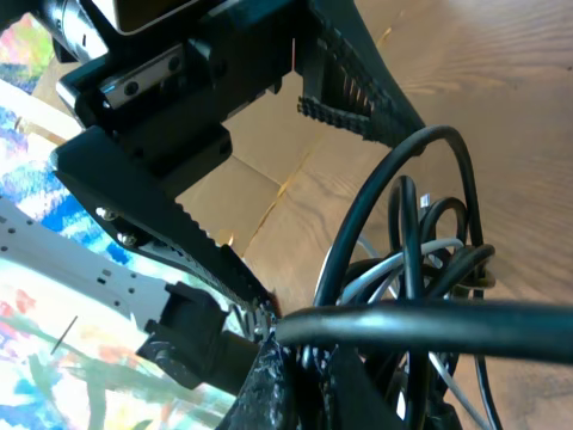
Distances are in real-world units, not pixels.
**How far does the point at (170, 258) sit from the point at (142, 128)? Reply in plain English.**
The distance from the point at (142, 128) to the point at (170, 258) is 2.1 inches.

**What's the camera's distance to the point at (170, 258)? Reply in plain English.**
The distance from the camera to the point at (170, 258) is 5.8 inches.

**How far away does the point at (528, 244) sit from the point where this was shot? Reply in plain English.**
The distance between the lens and the point at (528, 244) is 10.2 inches.

**Does the camera see the point at (171, 370) at a greater distance than the point at (18, 94)?**
no

**What's the range from the camera to the point at (160, 123)? Reply in plain English.**
Looking through the camera, the point at (160, 123) is about 6.2 inches away.

**Give me the range from the camera to the point at (30, 393). Reply in plain English.**
Relative to the camera, the point at (30, 393) sits at a depth of 37.5 inches.

**camera to the point at (142, 128) distance pls
Reply in plain English.**
Seen from the camera, the point at (142, 128) lies at a depth of 6.0 inches.

